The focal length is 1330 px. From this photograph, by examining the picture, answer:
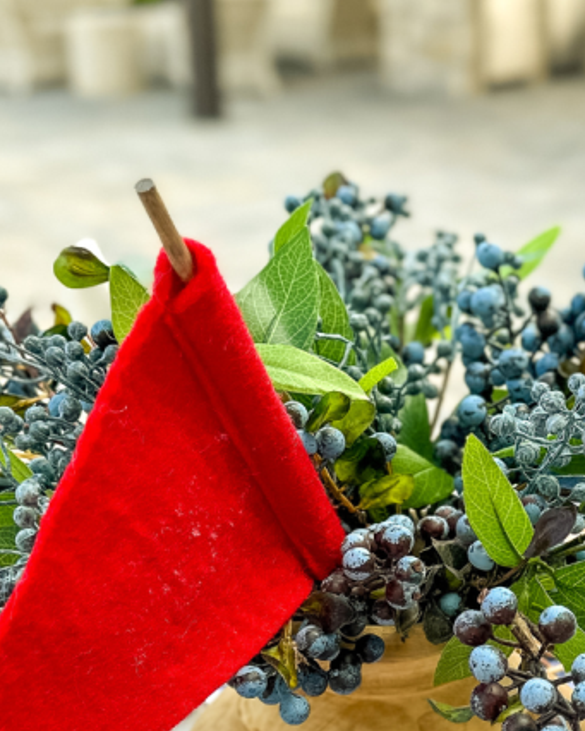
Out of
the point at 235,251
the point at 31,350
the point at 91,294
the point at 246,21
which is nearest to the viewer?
the point at 31,350

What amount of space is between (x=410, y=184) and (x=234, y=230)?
111 centimetres

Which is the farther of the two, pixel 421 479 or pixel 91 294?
pixel 91 294

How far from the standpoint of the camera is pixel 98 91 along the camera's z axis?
919 cm

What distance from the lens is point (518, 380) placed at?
65cm

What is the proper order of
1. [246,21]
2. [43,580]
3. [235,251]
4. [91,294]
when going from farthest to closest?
[246,21]
[235,251]
[91,294]
[43,580]

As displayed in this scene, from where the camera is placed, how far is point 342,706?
2.14ft

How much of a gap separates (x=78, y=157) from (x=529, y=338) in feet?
22.2

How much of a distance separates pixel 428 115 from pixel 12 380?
765 cm

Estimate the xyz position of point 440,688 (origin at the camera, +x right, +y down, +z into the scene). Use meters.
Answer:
(0.07, 0.16, 0.66)

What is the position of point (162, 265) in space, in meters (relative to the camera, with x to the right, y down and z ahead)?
(-0.05, -0.03, 0.49)

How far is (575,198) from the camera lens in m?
6.05

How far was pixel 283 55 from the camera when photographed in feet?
34.3

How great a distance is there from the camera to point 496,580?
0.58m

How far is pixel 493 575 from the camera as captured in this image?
0.58 m

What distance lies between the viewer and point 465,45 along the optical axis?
863 cm

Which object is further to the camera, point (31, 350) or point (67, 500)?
point (31, 350)

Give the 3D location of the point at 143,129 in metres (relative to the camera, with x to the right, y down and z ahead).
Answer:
(-0.84, -1.33, 8.00)

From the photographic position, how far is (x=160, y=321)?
1.61 ft

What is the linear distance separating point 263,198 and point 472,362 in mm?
5604

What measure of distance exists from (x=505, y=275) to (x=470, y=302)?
0.03 metres

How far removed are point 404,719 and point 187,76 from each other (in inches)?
346

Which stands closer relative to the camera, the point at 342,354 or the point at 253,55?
the point at 342,354
